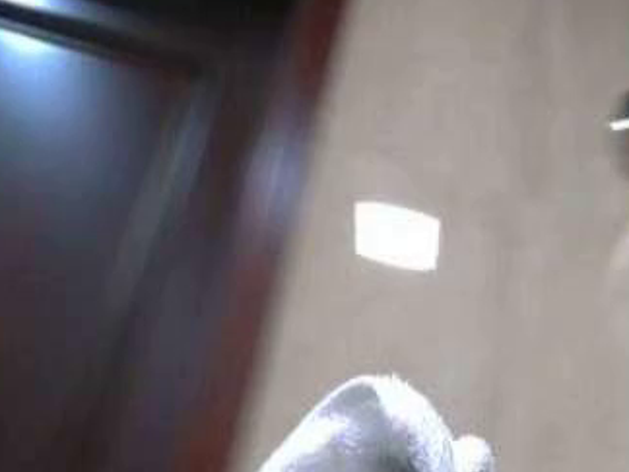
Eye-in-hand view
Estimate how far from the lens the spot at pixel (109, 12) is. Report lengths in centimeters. 99.3 centimeters
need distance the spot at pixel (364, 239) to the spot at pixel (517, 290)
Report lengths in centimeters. 17.2 centimeters
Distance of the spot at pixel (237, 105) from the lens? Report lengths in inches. 35.8 inches
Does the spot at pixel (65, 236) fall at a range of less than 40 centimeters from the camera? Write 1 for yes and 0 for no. 0
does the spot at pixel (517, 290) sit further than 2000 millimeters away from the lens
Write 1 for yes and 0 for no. 0
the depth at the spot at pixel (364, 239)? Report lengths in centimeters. 69.6 centimeters
